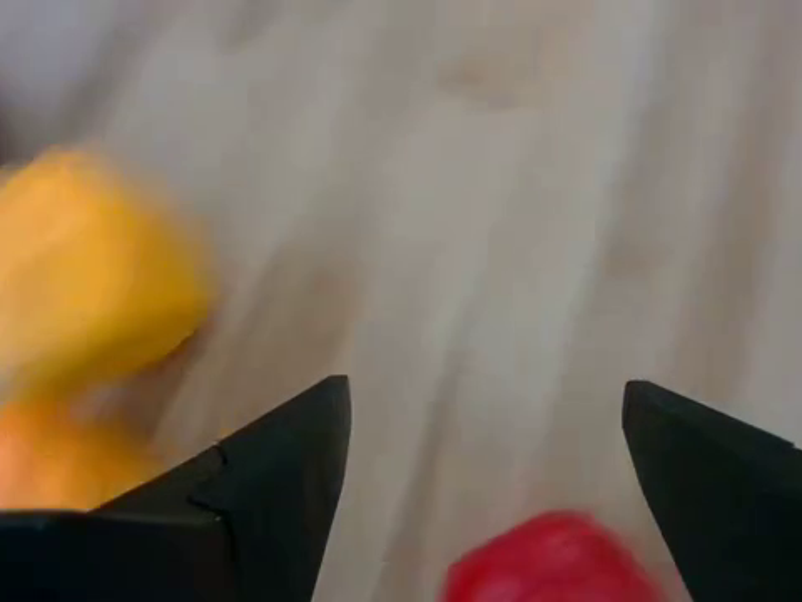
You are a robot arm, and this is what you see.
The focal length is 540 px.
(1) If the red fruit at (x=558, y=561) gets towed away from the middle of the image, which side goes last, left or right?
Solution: left
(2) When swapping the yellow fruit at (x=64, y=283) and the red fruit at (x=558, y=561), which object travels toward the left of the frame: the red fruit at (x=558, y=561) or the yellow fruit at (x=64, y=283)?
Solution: the red fruit
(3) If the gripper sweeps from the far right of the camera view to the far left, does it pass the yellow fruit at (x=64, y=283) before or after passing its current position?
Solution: after
